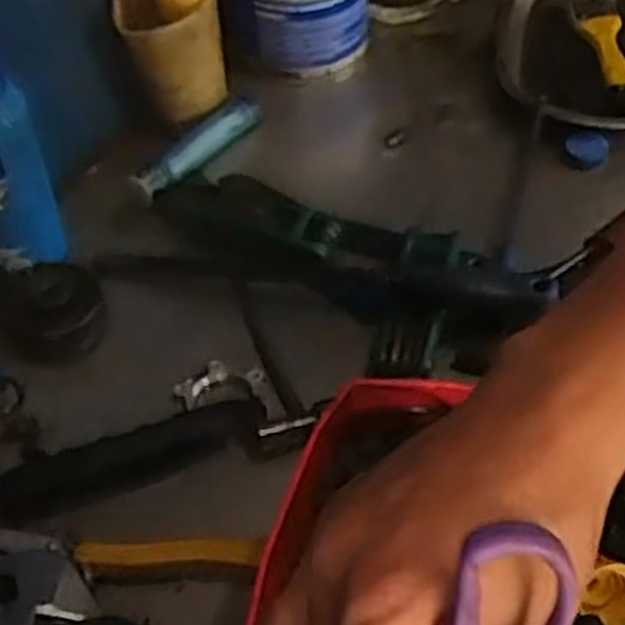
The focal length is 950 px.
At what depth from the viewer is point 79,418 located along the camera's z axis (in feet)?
1.79

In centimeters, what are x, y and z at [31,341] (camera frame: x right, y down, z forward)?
(-15.5, 1.8, 56.1)

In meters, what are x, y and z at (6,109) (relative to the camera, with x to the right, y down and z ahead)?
(-0.149, -0.098, 0.511)

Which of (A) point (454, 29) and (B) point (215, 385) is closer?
(B) point (215, 385)

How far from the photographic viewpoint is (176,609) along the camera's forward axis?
46.9cm

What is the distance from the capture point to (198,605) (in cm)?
47.1

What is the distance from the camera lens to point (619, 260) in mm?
320

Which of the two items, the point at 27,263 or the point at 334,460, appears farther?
the point at 27,263

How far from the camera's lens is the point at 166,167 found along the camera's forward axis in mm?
642

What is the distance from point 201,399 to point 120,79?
0.774ft

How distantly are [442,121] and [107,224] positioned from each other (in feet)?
0.81

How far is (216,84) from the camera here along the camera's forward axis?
672 millimetres

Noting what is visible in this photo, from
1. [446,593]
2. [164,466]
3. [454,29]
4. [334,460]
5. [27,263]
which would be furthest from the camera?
[454,29]

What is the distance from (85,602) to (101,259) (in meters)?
0.23

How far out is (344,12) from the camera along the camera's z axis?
0.70m

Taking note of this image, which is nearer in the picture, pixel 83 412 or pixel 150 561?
pixel 150 561

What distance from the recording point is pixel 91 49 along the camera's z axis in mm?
629

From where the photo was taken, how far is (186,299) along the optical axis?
0.59 m

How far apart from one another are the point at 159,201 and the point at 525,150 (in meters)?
0.25

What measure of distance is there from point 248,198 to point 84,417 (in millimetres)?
174

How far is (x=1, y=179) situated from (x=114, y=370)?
12.1cm

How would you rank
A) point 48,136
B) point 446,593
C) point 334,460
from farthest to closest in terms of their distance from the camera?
point 48,136
point 334,460
point 446,593

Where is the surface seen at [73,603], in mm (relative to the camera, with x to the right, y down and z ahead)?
(-107, 133, 440)
